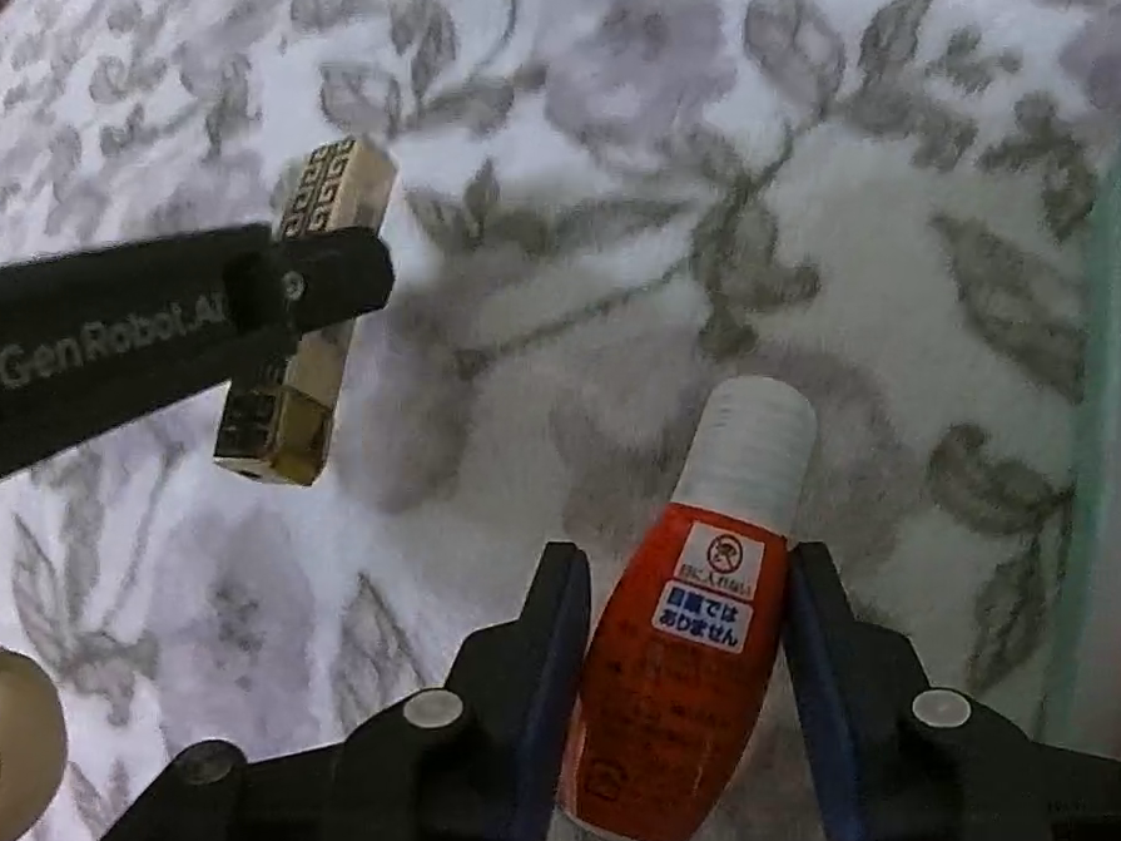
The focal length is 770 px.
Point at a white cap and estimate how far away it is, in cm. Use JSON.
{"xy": [757, 431], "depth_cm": 12.9}
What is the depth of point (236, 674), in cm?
15.0
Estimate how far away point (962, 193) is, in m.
0.17
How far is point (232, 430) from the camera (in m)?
0.14
